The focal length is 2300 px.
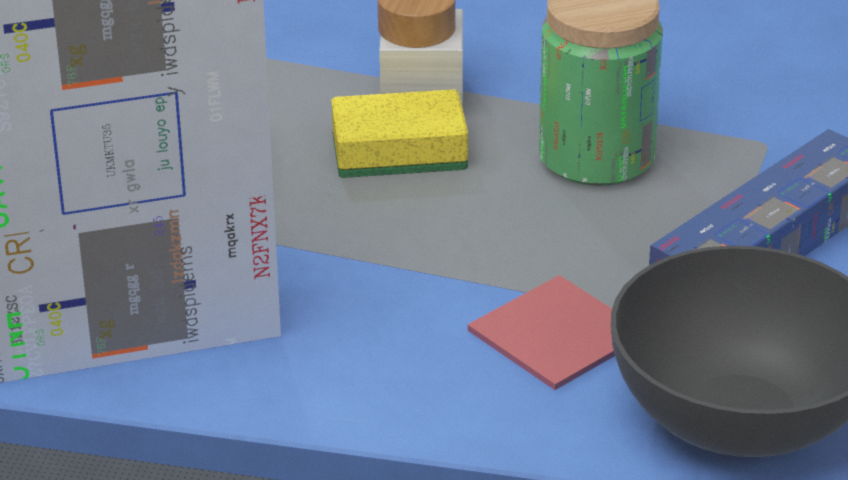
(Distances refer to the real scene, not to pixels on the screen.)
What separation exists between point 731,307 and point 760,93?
0.961 feet

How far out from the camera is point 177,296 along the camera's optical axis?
134.6 centimetres

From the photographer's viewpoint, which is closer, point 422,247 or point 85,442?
point 85,442

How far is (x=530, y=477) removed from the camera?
1279 millimetres

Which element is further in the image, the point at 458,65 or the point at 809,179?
the point at 458,65

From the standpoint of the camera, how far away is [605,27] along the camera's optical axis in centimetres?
144.5

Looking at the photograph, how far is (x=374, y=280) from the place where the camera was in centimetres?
142.9

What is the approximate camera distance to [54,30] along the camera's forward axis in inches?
48.31

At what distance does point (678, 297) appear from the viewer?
1349mm

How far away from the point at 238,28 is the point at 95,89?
0.085 metres

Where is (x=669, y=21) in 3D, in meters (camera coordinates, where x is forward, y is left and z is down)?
(1.691, -0.180, -0.160)

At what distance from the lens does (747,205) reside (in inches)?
56.16

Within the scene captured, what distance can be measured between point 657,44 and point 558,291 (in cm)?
17.9

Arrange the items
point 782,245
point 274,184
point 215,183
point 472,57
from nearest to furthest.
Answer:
point 215,183 → point 782,245 → point 274,184 → point 472,57

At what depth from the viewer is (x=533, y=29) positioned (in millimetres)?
1682

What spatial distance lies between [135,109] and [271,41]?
0.412 m

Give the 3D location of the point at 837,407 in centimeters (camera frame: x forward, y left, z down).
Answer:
(123.5, -22.2, 9.0)
